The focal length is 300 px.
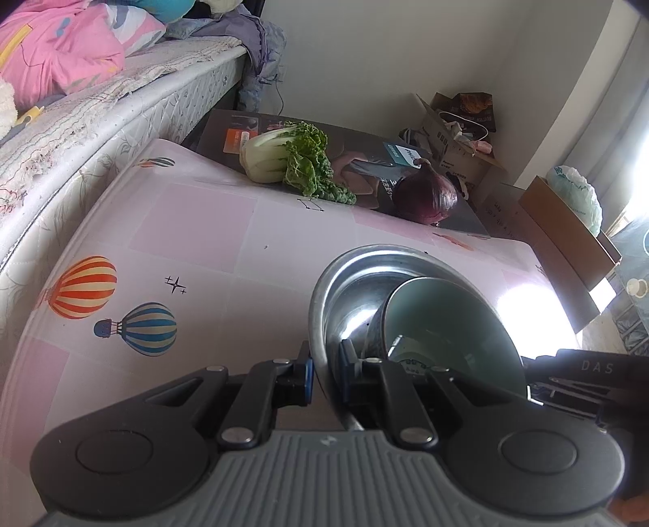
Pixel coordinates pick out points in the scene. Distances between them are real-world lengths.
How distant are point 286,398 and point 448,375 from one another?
54mm

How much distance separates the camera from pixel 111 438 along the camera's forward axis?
4.9cm

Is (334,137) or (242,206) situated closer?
(242,206)

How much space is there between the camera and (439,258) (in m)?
0.329

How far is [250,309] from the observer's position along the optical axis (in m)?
0.219

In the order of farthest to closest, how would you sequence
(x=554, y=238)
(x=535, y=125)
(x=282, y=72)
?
(x=282, y=72) → (x=535, y=125) → (x=554, y=238)

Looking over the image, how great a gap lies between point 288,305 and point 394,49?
5.222ft

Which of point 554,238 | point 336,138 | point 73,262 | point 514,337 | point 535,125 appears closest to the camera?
point 73,262

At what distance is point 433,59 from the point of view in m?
1.226

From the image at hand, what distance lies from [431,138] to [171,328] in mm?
1594

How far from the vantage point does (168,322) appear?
0.190 meters

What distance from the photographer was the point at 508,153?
119.6 centimetres

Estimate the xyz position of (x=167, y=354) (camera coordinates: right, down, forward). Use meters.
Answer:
(-0.106, 0.052, 0.176)

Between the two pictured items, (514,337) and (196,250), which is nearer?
(196,250)

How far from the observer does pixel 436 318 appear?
0.191 meters

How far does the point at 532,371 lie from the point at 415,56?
1.656 m

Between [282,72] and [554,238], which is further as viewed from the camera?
[282,72]

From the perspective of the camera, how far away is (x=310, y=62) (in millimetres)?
1267

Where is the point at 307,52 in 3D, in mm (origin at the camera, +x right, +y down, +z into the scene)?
(-102, -1142, 1226)

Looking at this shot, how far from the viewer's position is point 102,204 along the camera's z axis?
256 mm

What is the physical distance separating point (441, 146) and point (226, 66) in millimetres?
1065

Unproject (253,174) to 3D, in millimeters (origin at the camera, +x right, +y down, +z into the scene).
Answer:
(-99, -138, 383)

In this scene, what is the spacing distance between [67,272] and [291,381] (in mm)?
230
